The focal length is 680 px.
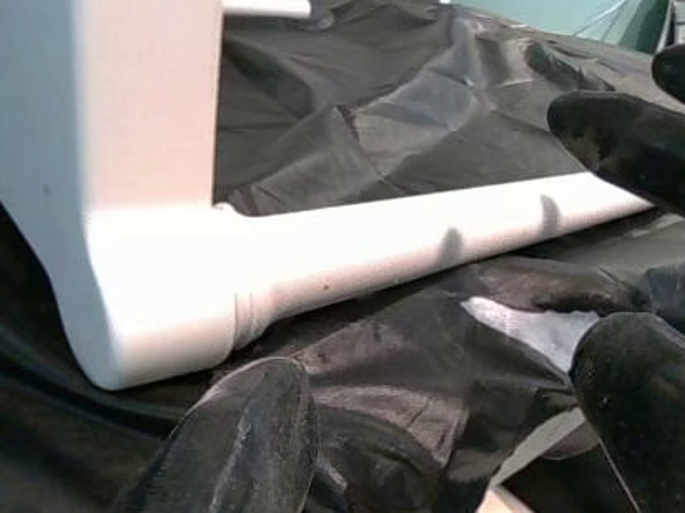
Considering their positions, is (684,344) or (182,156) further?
(182,156)

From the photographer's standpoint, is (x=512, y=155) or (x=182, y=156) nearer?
(x=182, y=156)

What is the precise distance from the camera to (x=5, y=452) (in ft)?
0.53

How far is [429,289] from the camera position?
0.26 m

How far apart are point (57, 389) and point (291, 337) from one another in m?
0.07

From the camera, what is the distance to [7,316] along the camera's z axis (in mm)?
182

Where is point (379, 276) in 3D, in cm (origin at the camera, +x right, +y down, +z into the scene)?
(1.3, 0.7, 23.5)

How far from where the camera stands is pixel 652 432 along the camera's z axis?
8.0 centimetres

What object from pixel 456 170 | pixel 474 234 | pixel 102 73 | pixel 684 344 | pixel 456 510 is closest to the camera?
pixel 684 344

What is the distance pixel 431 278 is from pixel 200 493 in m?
0.20

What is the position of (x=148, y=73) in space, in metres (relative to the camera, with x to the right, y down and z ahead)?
(-0.043, -0.041, 0.157)

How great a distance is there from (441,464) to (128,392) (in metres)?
0.09

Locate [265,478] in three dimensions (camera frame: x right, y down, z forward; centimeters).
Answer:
(-0.9, 2.5, 7.5)

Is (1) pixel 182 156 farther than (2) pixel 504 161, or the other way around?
(2) pixel 504 161

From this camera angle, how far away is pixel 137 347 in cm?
16.5

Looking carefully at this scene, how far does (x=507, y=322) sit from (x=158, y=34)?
6.41 inches

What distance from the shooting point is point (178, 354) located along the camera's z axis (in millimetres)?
172

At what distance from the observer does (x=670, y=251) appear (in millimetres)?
323

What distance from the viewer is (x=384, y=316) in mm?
238

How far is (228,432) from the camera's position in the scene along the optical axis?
2.96 inches

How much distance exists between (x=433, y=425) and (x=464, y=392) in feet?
0.07

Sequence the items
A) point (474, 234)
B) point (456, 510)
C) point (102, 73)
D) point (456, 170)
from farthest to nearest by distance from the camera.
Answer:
point (456, 170) → point (474, 234) → point (456, 510) → point (102, 73)

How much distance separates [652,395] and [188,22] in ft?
0.42
